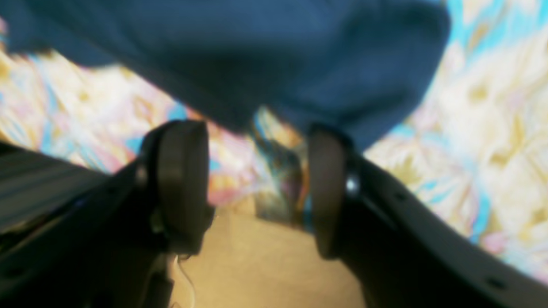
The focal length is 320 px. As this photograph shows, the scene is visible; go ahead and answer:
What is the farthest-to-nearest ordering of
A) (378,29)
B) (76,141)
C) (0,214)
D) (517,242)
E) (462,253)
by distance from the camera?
(0,214)
(76,141)
(517,242)
(378,29)
(462,253)

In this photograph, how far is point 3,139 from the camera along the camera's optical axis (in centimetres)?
19.4

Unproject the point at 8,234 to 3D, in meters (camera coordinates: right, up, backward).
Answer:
(-0.281, -0.086, -0.310)

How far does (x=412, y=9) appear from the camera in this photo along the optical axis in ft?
0.46

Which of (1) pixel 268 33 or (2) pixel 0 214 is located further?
(2) pixel 0 214

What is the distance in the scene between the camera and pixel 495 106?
0.15 m

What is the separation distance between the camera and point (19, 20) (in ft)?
0.57

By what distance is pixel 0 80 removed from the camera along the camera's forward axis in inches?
7.28

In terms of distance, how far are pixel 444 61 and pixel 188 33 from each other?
0.11 metres

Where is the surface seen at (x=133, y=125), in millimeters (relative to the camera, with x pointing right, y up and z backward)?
(-82, 16, -177)

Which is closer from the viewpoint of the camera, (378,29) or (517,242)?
(378,29)

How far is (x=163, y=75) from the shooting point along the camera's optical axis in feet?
0.49

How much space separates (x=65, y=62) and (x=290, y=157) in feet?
0.46

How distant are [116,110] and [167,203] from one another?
0.12 metres

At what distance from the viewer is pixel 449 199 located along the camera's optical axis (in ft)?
0.51

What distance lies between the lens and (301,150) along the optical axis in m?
0.16

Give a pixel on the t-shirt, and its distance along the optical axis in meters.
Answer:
(207, 31), 0.137 meters

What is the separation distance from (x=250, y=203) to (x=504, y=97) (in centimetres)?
12.9
